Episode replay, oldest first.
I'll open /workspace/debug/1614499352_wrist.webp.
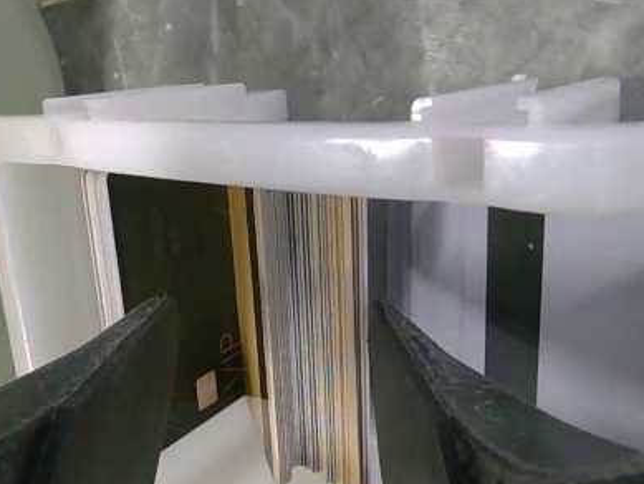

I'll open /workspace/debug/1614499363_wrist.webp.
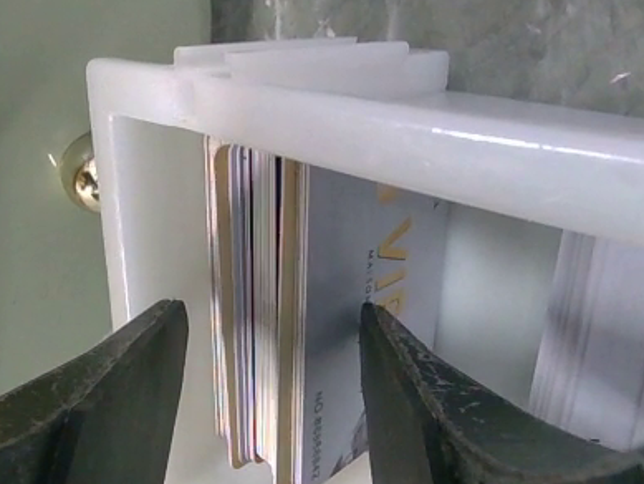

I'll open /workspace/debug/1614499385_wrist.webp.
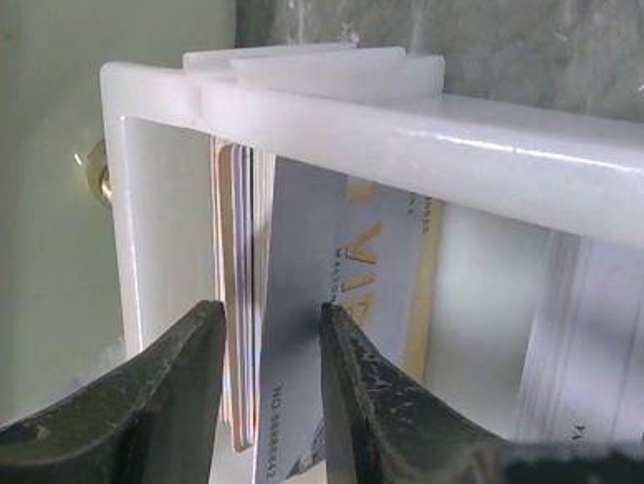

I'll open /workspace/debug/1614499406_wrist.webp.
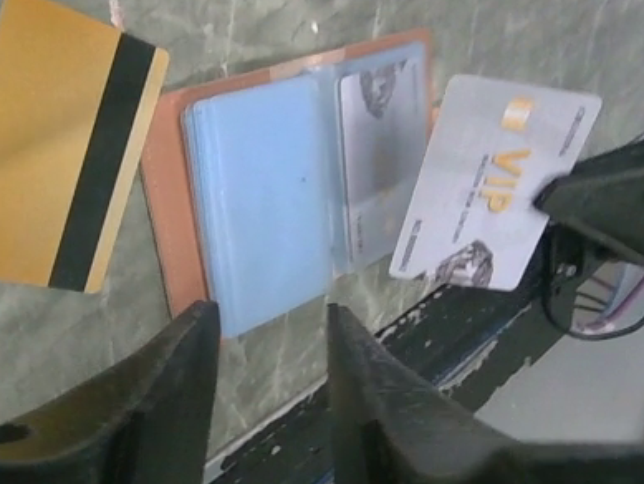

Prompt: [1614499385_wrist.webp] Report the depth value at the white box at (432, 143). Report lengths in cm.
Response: 8.5

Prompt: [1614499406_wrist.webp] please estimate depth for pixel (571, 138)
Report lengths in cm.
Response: 22.6

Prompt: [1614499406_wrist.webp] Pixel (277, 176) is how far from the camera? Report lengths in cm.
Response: 24.8

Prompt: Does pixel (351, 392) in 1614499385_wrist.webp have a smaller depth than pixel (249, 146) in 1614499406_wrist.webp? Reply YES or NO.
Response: YES

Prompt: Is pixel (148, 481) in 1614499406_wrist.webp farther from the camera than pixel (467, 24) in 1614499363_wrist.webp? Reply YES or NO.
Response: NO

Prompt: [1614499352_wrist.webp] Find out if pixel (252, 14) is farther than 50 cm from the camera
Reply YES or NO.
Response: NO

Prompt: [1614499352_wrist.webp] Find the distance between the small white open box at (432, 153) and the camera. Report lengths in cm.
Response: 8.8

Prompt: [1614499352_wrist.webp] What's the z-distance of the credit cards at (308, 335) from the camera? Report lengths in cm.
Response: 16.2

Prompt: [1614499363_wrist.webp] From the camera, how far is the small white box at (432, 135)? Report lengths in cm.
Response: 8.0

